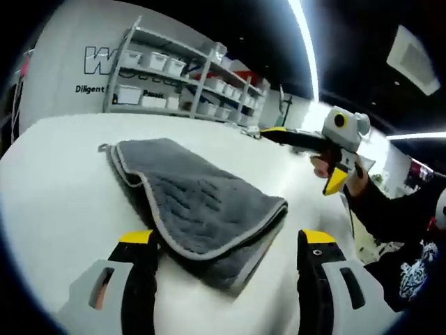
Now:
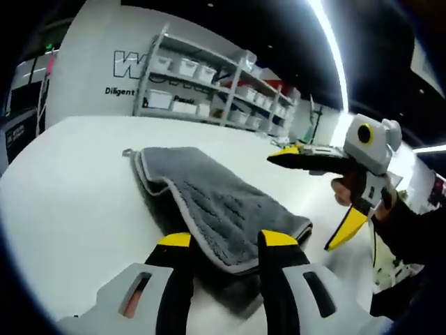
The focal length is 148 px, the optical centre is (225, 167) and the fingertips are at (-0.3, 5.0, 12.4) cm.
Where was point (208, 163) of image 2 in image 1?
[183, 153]
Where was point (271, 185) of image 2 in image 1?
[244, 170]
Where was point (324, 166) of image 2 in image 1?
[306, 144]
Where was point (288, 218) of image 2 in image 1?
[262, 198]
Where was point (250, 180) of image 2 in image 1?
[224, 166]
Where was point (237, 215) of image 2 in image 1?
[214, 199]
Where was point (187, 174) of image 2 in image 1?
[164, 164]
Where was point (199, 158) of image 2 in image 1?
[174, 149]
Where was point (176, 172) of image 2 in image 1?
[152, 162]
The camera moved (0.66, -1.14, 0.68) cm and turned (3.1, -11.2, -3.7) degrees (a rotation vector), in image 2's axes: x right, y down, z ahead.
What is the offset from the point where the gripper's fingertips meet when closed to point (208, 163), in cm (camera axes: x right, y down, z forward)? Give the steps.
In image 1: (183, 153)
Lens distortion: small
Corrected for the turn = (183, 153) rotated by (-3.1, 11.2, 3.7) degrees = (214, 160)
Shift in x = 214 - 208 = 6 px, too small to triangulate
Estimated depth: about 31.3 cm
Right of the camera = (x - centre x) * depth / focal length = (208 - 225) * 31.3 / 148 = -3.6 cm
Down from the camera = (y - centre y) * depth / focal length = (163 - 167) * 31.3 / 148 = -0.8 cm
From the fingertips = (right, down, depth) - fingertips = (-3.6, -0.8, 31.3) - (-0.3, 5.0, 12.4) = (-3.3, -5.8, 18.9) cm
Is that point where the fingertips would close? no
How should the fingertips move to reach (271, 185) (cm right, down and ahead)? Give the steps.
In image 1: (244, 170)
Lens distortion: small
Corrected for the turn = (244, 170) rotated by (-3.1, 11.2, 3.7) degrees = (274, 181)
Shift in y = 181 - 185 = -4 px, too small to triangulate
Estimated depth: about 36.0 cm
Right of the camera: about 11.6 cm
Down from the camera: about 4.6 cm
From the fingertips = (right, down, depth) - fingertips = (11.6, 4.6, 36.0) - (-0.3, 5.0, 12.4) = (11.9, -0.4, 23.6) cm
Is that point where the fingertips would close? no
